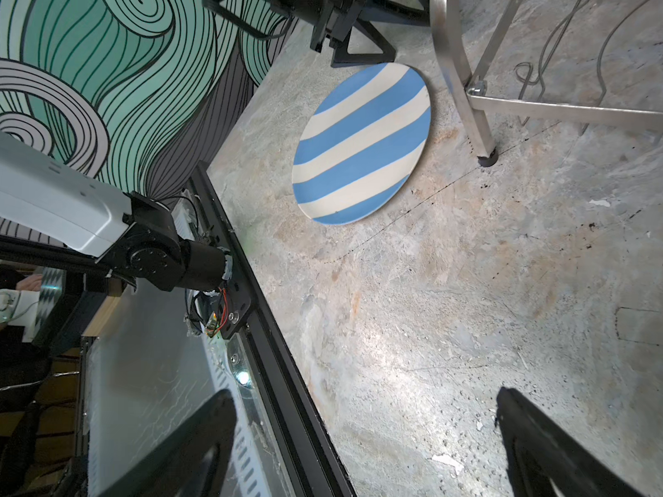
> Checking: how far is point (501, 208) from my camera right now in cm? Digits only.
21.5
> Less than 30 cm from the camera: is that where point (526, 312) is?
Yes.
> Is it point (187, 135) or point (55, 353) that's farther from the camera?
point (55, 353)
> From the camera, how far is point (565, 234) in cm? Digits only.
18.2
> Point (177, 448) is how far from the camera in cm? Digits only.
7.0
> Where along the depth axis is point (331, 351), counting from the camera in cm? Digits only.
28.9
